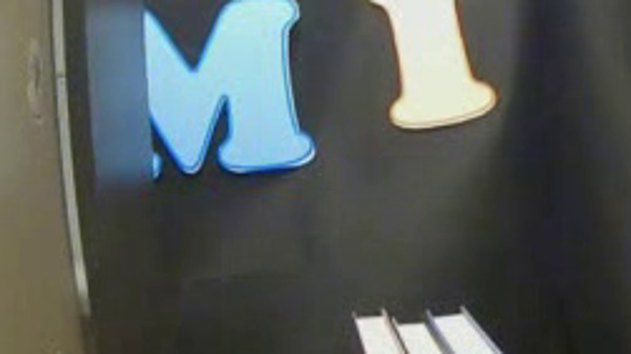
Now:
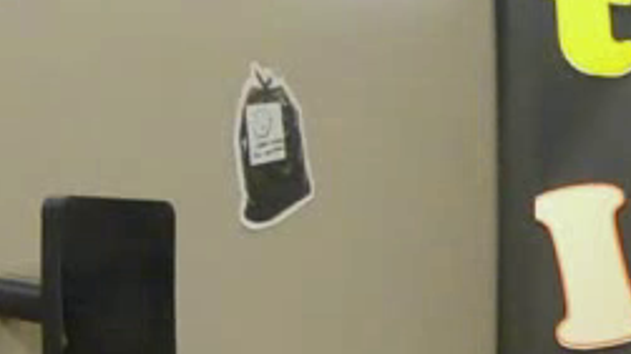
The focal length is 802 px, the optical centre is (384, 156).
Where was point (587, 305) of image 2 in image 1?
[422, 84]
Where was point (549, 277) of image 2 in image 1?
[379, 57]
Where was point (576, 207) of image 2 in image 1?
out of view
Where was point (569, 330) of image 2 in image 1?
[403, 109]
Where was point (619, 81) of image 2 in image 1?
out of view
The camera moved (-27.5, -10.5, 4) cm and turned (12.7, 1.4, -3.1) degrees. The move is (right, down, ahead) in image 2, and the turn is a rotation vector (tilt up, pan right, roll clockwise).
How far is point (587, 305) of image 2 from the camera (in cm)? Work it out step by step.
Match in image 1: (422, 84)
Lens distortion: too large to triangulate
Estimated depth: about 114.0 cm
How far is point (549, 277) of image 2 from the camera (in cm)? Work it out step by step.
Match in image 1: (379, 57)
Lens distortion: too large to triangulate
Estimated depth: about 114.5 cm
